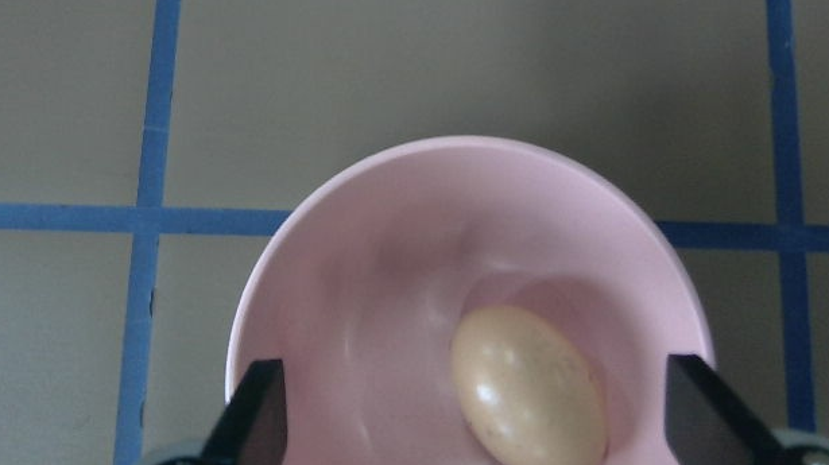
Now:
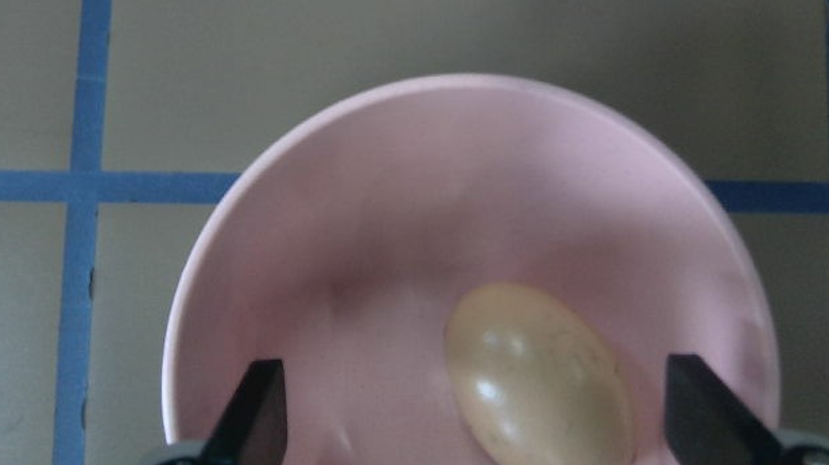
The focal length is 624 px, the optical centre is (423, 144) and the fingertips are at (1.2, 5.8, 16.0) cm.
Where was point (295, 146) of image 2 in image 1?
[334, 191]
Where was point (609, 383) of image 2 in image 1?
[584, 388]
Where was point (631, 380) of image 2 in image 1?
[603, 387]
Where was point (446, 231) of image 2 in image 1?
[453, 260]
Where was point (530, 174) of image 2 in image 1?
[521, 215]
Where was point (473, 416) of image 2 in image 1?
[472, 414]
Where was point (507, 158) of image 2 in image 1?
[503, 201]
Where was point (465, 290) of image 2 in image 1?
[468, 310]
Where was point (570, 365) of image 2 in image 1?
[552, 373]
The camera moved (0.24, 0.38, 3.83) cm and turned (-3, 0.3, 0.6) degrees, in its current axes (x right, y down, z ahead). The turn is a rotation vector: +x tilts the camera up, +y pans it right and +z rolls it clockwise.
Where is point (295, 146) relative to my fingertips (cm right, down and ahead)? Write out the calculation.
Same point in image 1: (334, 191)
Lens distortion: small
Without the rotation = (334, 191) rotated by (3, -0.3, -0.6) degrees = (331, 159)
Shift in x = 331 − 295 = 36 px
Pixels from centre = 331 − 423 = -92 px
Depth = (focal length × move right − pixels from centre × move ahead) ÷ shift = (624 × 0.24 − (-92) × 3.83) ÷ 36 = (149.76 − (-352.36)) ÷ 36 = 502.12 ÷ 36 = 13.9 cm
Right of the camera = (x − centre x) × depth ÷ focal length = (295 − 423) × 13.9 ÷ 624 = -2.9 cm
Down from the camera = (y − centre y) × depth ÷ focal length = (146 − 144) × 13.9 ÷ 624 = 0.0 cm
Offset = (right, down, depth) − fingertips = (-2.9, 0.0, 13.9) − (1.2, 5.8, 16.0) = (-4.1, -5.8, -2.1) cm
Is that point where the fingertips would close? no
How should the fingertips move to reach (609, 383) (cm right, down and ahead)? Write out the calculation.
Same point in image 1: (584, 388)
Lens distortion: small
Without the rotation = (584, 388) rotated by (3, -0.3, -0.6) degrees = (580, 349)
Shift in y = 349 − 383 = -34 px
Pixels from centre = 349 − 144 = 205 px
Depth = (focal length × move down − pixels from centre × move ahead) ÷ shift = (624 × 0.38 − 205 × 3.83) ÷ (-34) = (237.12 − 785.15) ÷ (-34) = -548.03 ÷ (-34) = 16.1 cm
Right of the camera = (x − centre x) × depth ÷ focal length = (609 − 423) × 16.1 ÷ 624 = 4.8 cm
Down from the camera = (y − centre y) × depth ÷ focal length = (383 − 144) × 16.1 ÷ 624 = 6.2 cm
Offset = (right, down, depth) − fingertips = (4.8, 6.2, 16.1) − (1.2, 5.8, 16.0) = (3.6, 0.4, 0.1) cm
Is that point where the fingertips would close? maybe
